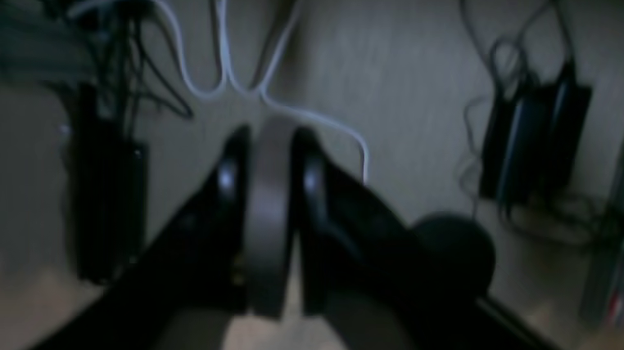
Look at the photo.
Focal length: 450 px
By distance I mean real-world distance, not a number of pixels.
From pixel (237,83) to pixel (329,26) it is eleven centimetres.
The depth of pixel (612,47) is fifty-two centimetres.
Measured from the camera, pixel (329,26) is forty-eight centimetres away.
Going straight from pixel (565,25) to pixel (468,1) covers eleven centimetres.
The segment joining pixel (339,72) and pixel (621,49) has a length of thirty-two centimetres.
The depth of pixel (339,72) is forty-nine centimetres.
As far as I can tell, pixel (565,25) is fifty-one centimetres from the camera.
